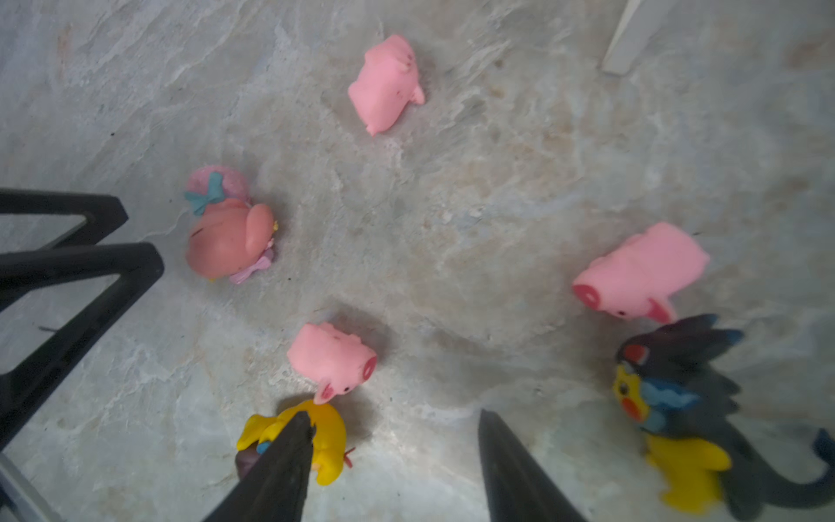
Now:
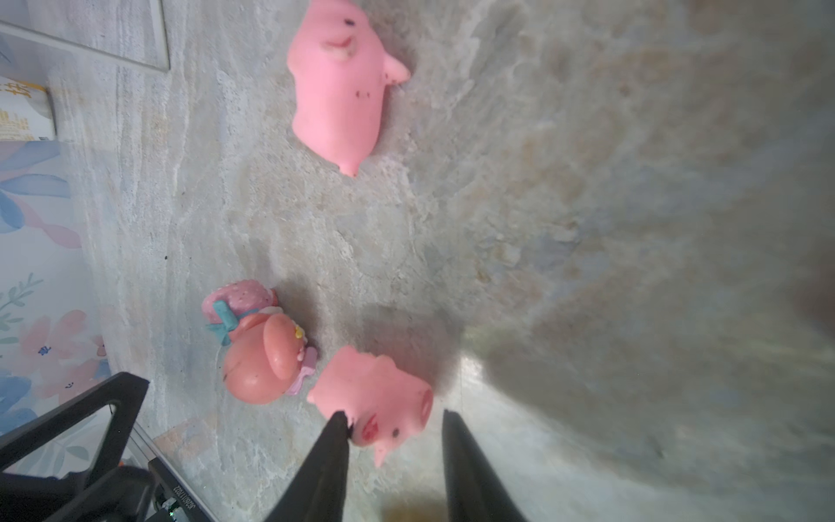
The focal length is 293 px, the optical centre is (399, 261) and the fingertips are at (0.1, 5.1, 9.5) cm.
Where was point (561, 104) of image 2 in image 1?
[490, 152]
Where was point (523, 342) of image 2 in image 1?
[437, 268]
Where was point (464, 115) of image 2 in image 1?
[445, 137]
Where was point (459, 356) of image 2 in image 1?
[395, 272]
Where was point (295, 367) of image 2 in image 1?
[261, 250]
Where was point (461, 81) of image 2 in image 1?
[449, 120]
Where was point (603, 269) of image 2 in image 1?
[488, 235]
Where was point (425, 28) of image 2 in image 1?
[439, 86]
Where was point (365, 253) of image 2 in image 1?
[351, 191]
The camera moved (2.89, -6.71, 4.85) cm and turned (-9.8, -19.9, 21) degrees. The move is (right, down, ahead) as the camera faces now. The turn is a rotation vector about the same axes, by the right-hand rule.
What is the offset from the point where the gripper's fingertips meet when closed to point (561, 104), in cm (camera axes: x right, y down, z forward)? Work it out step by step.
Match in image 1: (490, 152)
Lens distortion: small
With the camera's turn undone = (490, 152) rotated by (9.8, 19.9, -21) degrees = (562, 9)
Parallax in y = 9 − 104 = -95 px
Pixels from centre = 9 − 261 = -252 px
Depth = (focal length × move down − pixels from centre × move ahead) ÷ parallax = (293 × (-6.71) − (-252) × 4.85) ÷ (-95) = (-1966.03 − (-1222.2)) ÷ (-95) = -743.83 ÷ (-95) = 7.8 cm
Right of the camera ≈ 4.3 cm
Down from the camera ≈ -4.0 cm
Offset = (right, down, depth) − fingertips = (4.3, -4.0, 7.8) − (0.1, 5.1, 9.5) = (4.2, -9.1, -1.7) cm
Would the fingertips close on that exact spot? no
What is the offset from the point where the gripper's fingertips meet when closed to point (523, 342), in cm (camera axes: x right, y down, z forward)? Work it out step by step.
Match in image 1: (437, 268)
Lens distortion: small
With the camera's turn undone = (437, 268) rotated by (9.8, 19.9, -21) degrees = (539, 180)
Parallax in y = 180 − 342 = -162 px
Pixels from centre = 180 − 261 = -81 px
Depth = (focal length × move down − pixels from centre × move ahead) ÷ parallax = (293 × (-6.71) − (-81) × 4.85) ÷ (-162) = (-1966.03 − (-392.85)) ÷ (-162) = -1573.18 ÷ (-162) = 9.7 cm
Right of the camera ≈ 4.1 cm
Down from the camera ≈ 2.5 cm
Offset = (right, down, depth) − fingertips = (4.1, 2.5, 9.7) − (0.1, 5.1, 9.5) = (4.0, -2.6, 0.2) cm
Would the fingertips close on that exact spot? no
